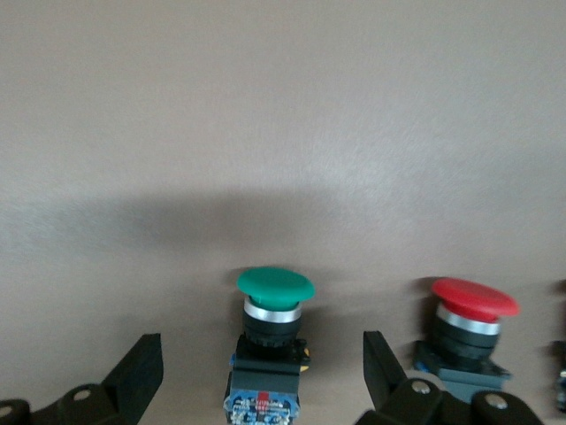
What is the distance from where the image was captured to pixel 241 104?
0.181 metres

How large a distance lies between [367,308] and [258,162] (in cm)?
9.9

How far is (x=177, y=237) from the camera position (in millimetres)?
185

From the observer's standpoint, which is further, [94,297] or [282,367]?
[94,297]

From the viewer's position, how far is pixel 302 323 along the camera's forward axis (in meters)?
0.188

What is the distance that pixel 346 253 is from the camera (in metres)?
0.186

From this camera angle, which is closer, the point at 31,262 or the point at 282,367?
the point at 282,367

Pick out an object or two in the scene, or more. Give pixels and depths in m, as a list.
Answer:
- red-capped button (473, 301): 0.159 m
- green-capped button (275, 285): 0.165 m

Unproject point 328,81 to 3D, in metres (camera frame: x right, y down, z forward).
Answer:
(0.023, -0.070, 0.180)

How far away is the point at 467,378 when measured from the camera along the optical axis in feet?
0.533

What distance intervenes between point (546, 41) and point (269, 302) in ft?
0.651

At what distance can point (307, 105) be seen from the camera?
18.1 cm

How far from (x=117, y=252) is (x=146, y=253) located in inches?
0.63

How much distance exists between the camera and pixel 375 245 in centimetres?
18.5

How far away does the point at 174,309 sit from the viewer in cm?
18.7

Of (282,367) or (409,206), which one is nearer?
(282,367)

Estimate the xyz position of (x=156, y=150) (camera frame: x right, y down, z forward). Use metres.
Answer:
(-0.068, -0.034, 0.182)

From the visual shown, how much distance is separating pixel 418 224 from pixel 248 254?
0.093 meters
